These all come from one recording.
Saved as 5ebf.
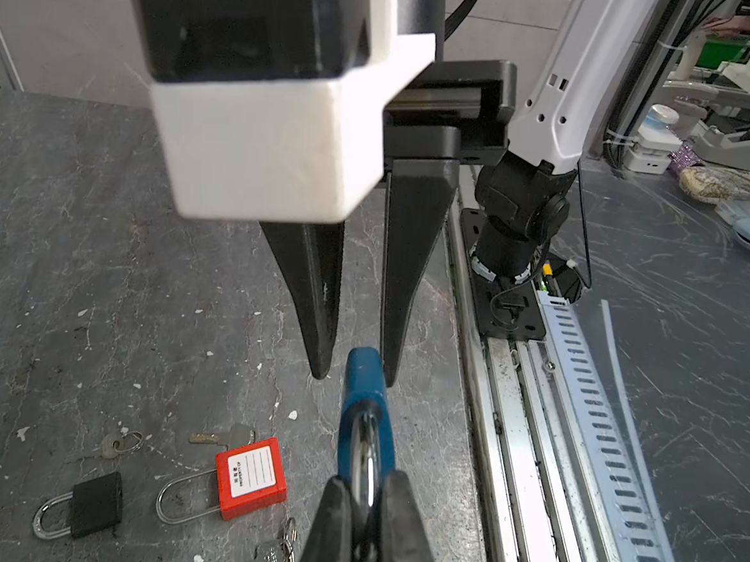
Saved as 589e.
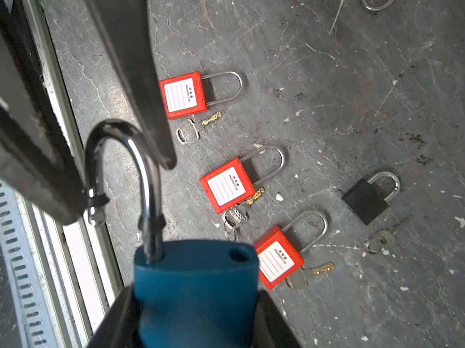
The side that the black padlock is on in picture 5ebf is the left.
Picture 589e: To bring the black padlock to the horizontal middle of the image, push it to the left.
